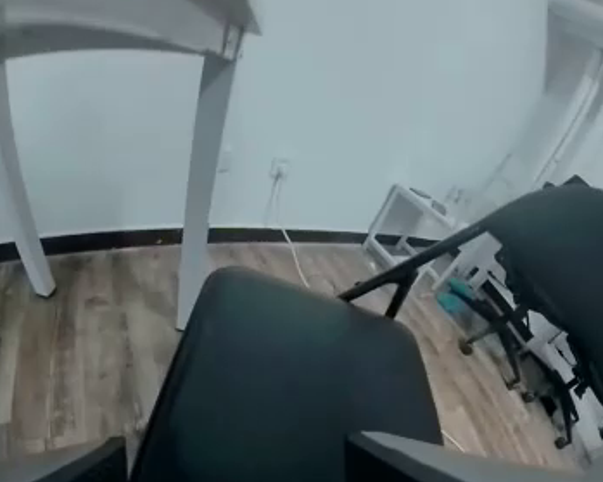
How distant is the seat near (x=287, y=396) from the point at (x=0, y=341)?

32.0 inches

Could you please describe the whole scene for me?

A dark chair with a padded seat stands in the foreground on a wood-look floor, with part of a white table to its left. Behind it is a pale wall with a dark baseboard and an outlet that has a white cord plugged in. On the right are a small white rack and the wheeled base of another chair, and two dark-tipped gripper fingers show at the bottom edge.

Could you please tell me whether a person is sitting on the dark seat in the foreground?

No, the seat is empty.

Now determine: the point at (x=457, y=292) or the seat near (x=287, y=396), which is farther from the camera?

the point at (x=457, y=292)

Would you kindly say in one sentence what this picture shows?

It shows a room seen from a gripper's camera, with a dark padded chair beside a white table, a pale wall behind, and more furniture off to the right.

